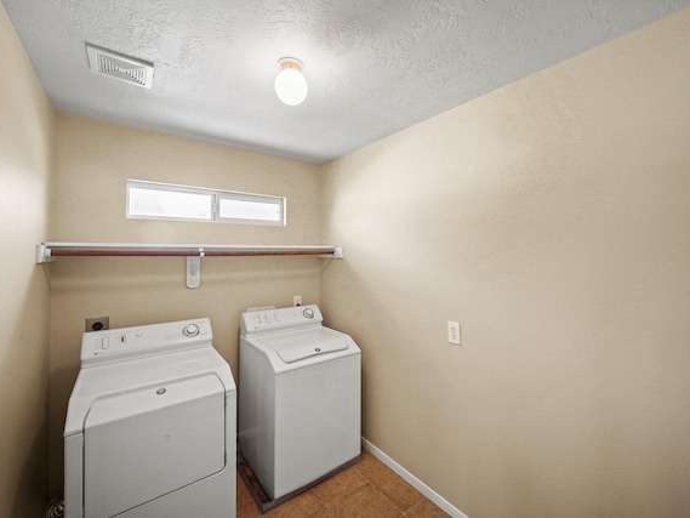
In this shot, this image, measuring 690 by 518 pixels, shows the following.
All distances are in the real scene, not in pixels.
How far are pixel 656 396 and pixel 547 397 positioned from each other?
15.5 inches

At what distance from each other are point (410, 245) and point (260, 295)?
136 cm

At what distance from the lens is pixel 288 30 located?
3.79 ft

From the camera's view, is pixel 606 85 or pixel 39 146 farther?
pixel 39 146

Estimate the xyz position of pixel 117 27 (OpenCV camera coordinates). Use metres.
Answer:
(-0.85, -0.87, 1.18)

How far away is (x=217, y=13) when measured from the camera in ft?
3.56

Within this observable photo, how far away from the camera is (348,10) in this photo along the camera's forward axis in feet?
3.46

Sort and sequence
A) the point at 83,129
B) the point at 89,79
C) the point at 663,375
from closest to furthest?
the point at 663,375 → the point at 89,79 → the point at 83,129

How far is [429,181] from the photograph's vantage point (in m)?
1.88

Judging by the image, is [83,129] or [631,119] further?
[83,129]

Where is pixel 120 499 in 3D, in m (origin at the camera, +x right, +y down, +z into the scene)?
(-0.95, 1.02, 1.33)

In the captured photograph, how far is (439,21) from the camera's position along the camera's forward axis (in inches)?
43.0

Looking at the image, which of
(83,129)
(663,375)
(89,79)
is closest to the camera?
(663,375)

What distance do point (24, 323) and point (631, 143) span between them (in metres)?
2.63

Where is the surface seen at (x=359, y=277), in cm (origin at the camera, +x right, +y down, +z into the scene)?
(13, 15, 245)

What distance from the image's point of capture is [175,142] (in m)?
2.25

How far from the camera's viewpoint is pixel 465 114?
168cm

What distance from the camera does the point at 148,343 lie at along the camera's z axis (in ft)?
6.31

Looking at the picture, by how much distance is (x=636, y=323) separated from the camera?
109 centimetres

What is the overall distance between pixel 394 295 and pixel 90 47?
1982 mm

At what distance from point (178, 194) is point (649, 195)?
2.71m

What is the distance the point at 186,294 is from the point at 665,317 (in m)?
2.66

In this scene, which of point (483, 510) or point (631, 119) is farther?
point (483, 510)
